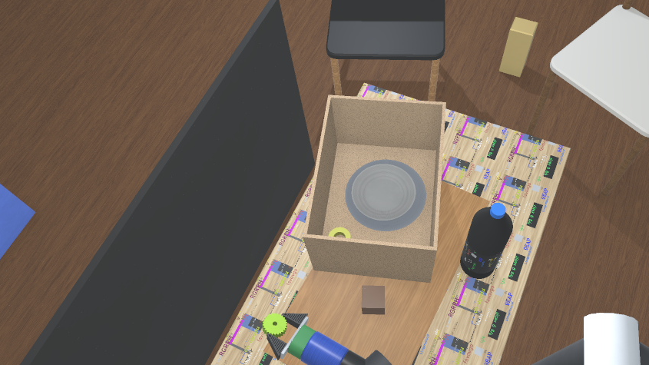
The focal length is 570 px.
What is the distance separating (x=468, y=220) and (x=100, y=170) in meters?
1.714

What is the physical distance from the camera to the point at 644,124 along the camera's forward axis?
6.072 feet

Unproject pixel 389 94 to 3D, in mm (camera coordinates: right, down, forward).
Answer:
(198, -268, 1732)

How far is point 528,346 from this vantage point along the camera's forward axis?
1.994 m

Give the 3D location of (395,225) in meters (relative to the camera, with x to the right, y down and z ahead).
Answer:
(0.189, 0.114, 1.505)

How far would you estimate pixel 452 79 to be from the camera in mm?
2579

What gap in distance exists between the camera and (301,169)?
230.2cm

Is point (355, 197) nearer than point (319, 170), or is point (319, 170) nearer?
point (319, 170)

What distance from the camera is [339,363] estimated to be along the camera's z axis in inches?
43.57

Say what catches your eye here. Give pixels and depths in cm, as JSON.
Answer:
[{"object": "plate", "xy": [383, 192], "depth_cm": 156.1}, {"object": "bottle", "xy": [486, 240], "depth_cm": 122.9}, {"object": "gear", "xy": [274, 325], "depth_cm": 118.5}, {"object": "block", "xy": [373, 300], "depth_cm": 137.4}]

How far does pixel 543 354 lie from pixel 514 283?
28.29 inches

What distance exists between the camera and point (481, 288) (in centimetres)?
141.9

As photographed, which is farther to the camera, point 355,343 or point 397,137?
point 397,137

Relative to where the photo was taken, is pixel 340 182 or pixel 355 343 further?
pixel 340 182

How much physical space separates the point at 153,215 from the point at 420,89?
152.0 cm

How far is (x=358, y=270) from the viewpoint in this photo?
56.58 inches

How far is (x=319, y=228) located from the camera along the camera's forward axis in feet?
4.836

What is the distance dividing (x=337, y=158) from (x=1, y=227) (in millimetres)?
1518
